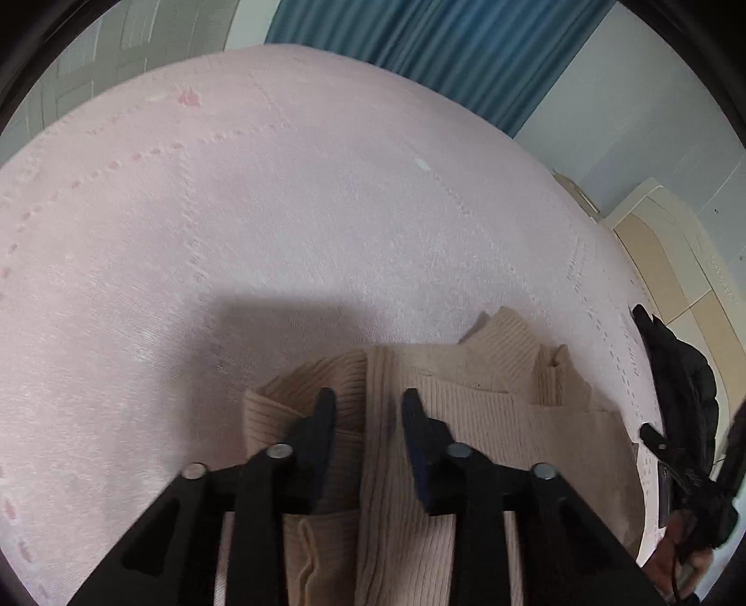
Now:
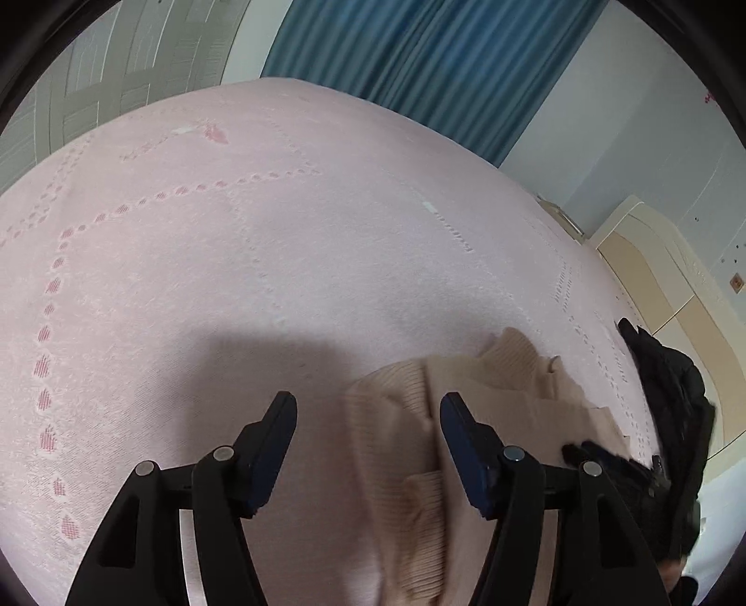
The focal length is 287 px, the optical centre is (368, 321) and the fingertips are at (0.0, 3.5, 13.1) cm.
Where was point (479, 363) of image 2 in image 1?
[460, 351]
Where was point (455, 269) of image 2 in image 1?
[449, 233]
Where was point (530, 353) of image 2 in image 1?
[529, 341]
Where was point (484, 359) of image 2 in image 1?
[467, 346]
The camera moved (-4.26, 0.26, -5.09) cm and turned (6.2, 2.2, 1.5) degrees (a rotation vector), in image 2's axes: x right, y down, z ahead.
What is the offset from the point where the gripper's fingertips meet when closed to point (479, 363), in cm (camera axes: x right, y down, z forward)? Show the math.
Match in image 1: (460, 351)
Lens distortion: too large to triangulate
Estimated depth ≈ 23.1 cm
Right of the camera ≈ 9.5 cm
Down from the camera ≈ 3.6 cm
From the fingertips = (right, down, depth) - fingertips = (9.5, 3.6, 23.1) - (0.0, 3.5, 13.1) = (9.5, 0.1, 10.0) cm
If I closed now, would that point be between the fingertips? no
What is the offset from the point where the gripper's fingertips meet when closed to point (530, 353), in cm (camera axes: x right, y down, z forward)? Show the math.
Match in image 1: (529, 341)
Lens distortion: too large to triangulate
Estimated depth ≈ 25.2 cm
Right of the camera ≈ 16.2 cm
Down from the camera ≈ 3.2 cm
From the fingertips = (right, down, depth) - fingertips = (16.2, 3.2, 25.2) - (0.0, 3.5, 13.1) = (16.2, -0.3, 12.1) cm
If I closed now, would that point be between the fingertips? no
